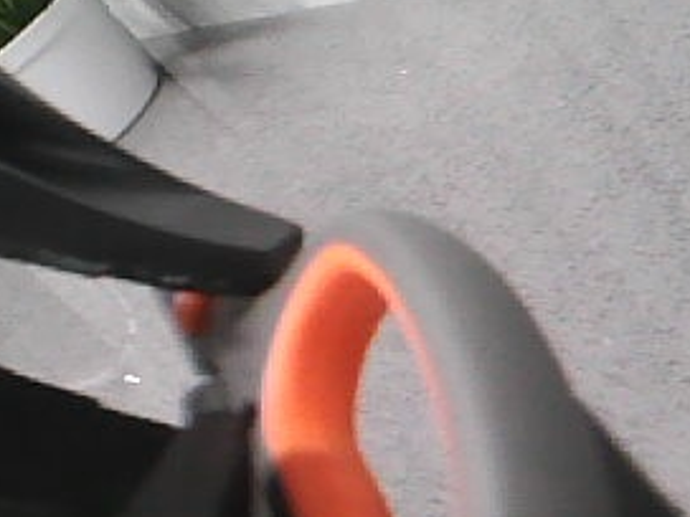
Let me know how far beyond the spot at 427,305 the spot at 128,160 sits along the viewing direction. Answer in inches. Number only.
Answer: 3.4
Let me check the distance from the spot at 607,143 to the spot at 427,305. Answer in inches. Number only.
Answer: 21.9
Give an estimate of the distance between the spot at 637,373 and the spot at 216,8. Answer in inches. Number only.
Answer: 28.3
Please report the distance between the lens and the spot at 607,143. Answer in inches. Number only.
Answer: 24.8
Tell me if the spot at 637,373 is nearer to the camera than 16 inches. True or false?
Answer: False
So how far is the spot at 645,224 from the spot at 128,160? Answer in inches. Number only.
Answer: 16.6
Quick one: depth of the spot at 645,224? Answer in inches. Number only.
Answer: 22.2
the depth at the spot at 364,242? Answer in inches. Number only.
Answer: 4.0
